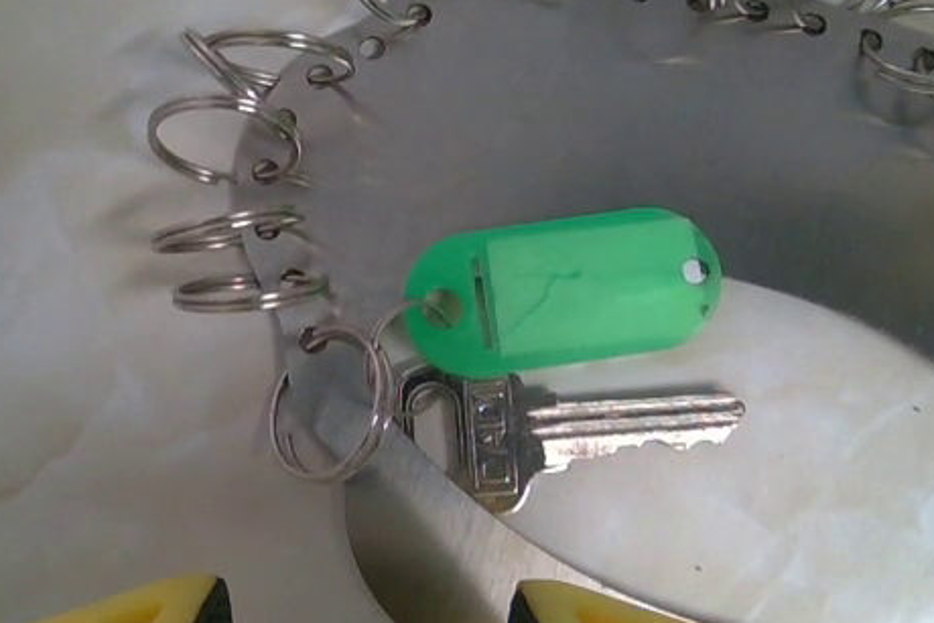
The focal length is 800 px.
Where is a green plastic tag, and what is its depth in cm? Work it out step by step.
Location: (561, 289)
Edges: (407, 317), (720, 265)
Size in pixels = √((720 - 407)² + (317 - 265)²) = 317 px
True size ≈ 4.9 cm
Depth = focal length · true size / size in pixels = 800 · 4.9 / 317 = 12.4 cm
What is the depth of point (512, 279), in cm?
12.1
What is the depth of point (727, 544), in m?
0.121
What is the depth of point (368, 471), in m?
0.123
